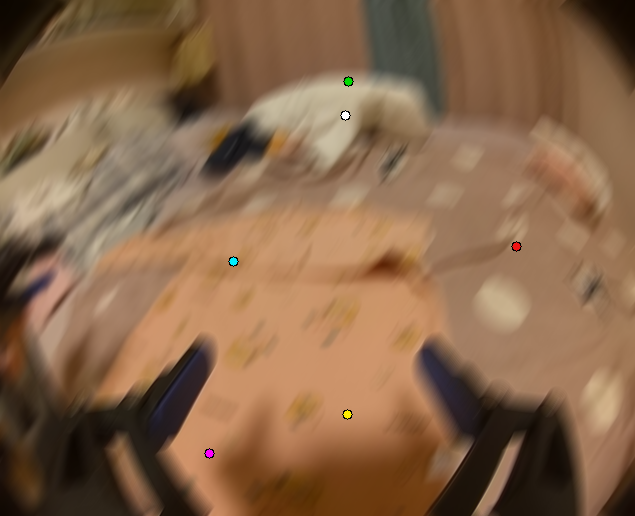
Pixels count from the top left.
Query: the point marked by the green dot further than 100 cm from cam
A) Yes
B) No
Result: B
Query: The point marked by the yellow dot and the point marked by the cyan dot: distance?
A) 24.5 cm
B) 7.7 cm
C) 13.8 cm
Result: A
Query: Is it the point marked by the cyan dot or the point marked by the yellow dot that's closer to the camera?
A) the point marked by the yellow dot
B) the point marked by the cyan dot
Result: A
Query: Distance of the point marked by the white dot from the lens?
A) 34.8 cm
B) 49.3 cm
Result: B
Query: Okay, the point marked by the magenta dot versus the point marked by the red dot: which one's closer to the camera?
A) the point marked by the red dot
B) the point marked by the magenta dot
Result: B
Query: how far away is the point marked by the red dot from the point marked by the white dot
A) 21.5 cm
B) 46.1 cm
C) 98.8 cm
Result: B
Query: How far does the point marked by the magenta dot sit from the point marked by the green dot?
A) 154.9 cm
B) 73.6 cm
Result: B
